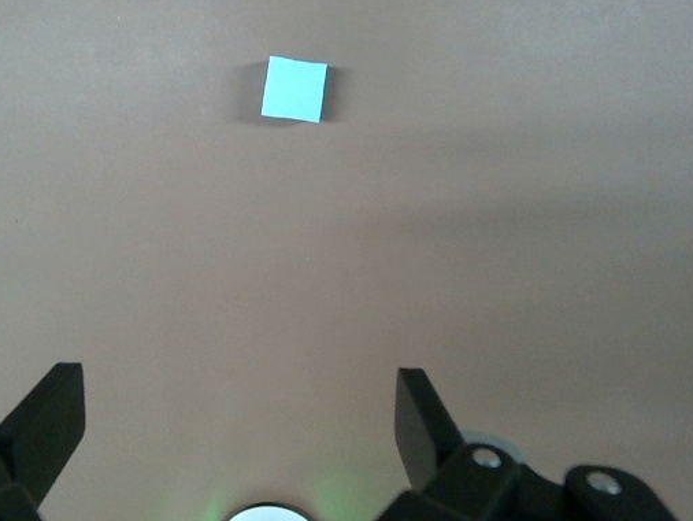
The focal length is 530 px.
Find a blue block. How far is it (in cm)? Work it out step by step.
Pixel: (295, 82)
Edge pixels: (290, 118), (298, 61)
Size in the image = √((298 - 290)² + (118 - 61)²) = 58 px
Actual size ≈ 5.7 cm
Distance from the camera = focal length × actual size / size in the image = 530 × 5.7 / 58 = 52.1 cm
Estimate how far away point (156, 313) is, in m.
0.65
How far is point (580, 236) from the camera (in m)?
0.61
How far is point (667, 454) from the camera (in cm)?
65.7
